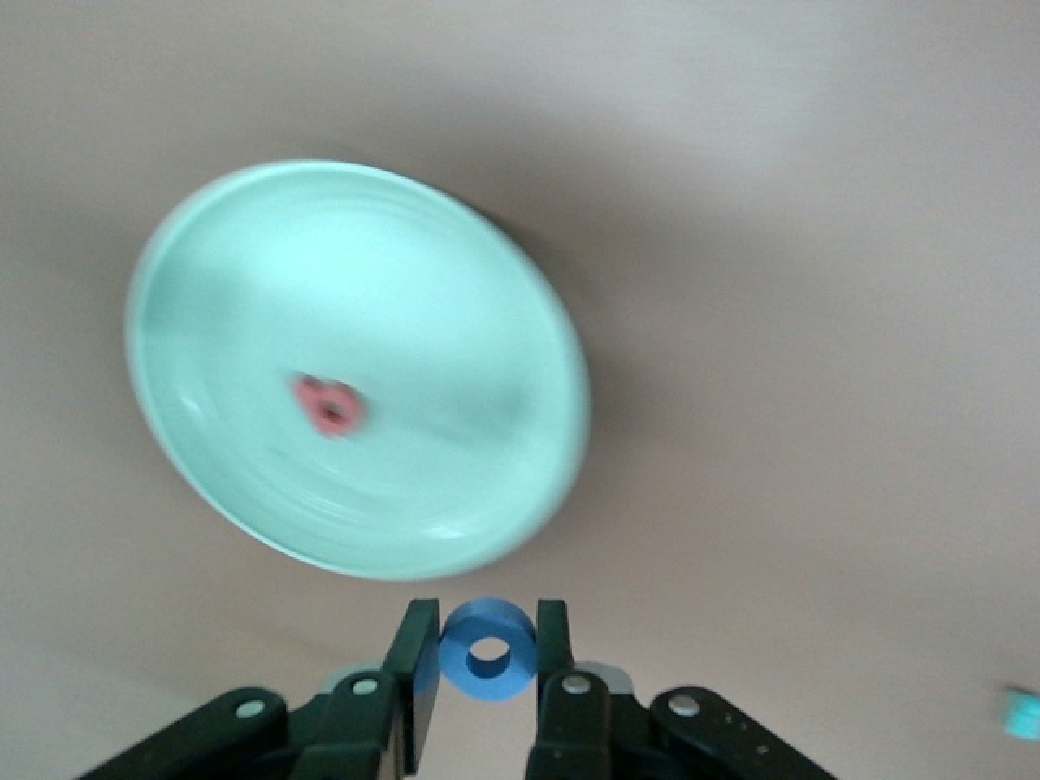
Give the depth of the green plate relative to the camera. 294 mm
For a two-finger grasp, how wide is the green plate? 212 mm
